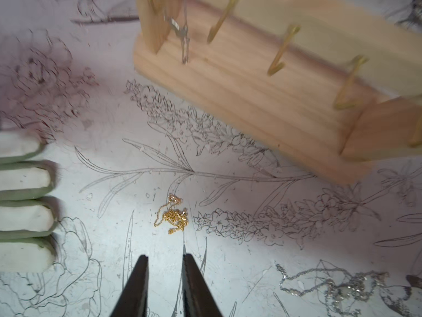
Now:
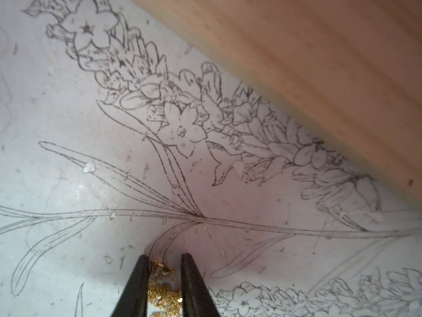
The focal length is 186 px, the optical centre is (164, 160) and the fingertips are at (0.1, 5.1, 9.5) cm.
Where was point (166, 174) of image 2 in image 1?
[175, 151]
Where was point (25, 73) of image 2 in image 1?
[121, 113]
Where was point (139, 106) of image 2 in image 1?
[164, 123]
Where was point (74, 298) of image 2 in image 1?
[129, 219]
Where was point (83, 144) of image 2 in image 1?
[140, 139]
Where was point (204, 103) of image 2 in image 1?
[190, 120]
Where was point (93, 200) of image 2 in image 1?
[142, 164]
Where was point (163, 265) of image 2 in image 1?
[174, 198]
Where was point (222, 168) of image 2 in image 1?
[200, 147]
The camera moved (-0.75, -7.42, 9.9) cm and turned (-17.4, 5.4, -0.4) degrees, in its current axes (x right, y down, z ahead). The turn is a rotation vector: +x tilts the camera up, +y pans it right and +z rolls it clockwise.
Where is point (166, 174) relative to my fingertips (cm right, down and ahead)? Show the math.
Same point in image 1: (175, 151)
Lens distortion: small
With the camera's turn undone = (175, 151) rotated by (17.4, -5.4, 0.4) degrees = (158, 92)
Shift in y = 92 - 174 = -82 px
Pixels from centre = 92 - 160 = -68 px
Depth = (focal length * move down - pixels from centre * move ahead) / shift = (186 * (-7.42) - (-68) * 9.9) / (-82) = (-1380.12 - (-673.2)) / (-82) = -706.92 / (-82) = 8.6 cm
Right of the camera = (x - centre x) * depth / focal length = (166 - 164) * 8.6 / 186 = 0.1 cm
Down from the camera = (y - centre y) * depth / focal length = (174 - 160) * 8.6 / 186 = 0.6 cm
Offset = (right, down, depth) - fingertips = (0.1, 0.6, 8.6) - (0.1, 5.1, 9.5) = (0.0, -4.5, -0.9) cm
Between the fingers? no
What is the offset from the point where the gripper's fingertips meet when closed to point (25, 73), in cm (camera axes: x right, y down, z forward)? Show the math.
Same point in image 1: (121, 113)
Lens distortion: small
With the camera's turn undone = (121, 113) rotated by (17.4, -5.4, 0.4) degrees = (95, 43)
Shift in x = 95 - 25 = 70 px
Pixels from centre = 95 - 164 = -69 px
Depth = (focal length * move right - pixels from centre * move ahead) / shift = (186 * (-0.75) - (-69) * 9.9) / 70 = (-139.5 - (-683.1)) / 70 = 543.6 / 70 = 7.8 cm
Right of the camera: about -5.8 cm
Down from the camera: about -3.4 cm
Offset = (right, down, depth) - fingertips = (-5.8, -3.4, 7.8) - (0.1, 5.1, 9.5) = (-5.9, -8.5, -1.7) cm
Between the fingers? no
